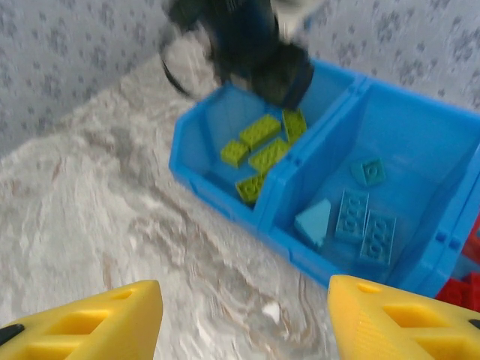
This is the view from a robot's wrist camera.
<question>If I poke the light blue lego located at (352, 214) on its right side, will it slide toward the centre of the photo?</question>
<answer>yes</answer>
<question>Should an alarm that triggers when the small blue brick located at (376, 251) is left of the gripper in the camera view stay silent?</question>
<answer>yes</answer>
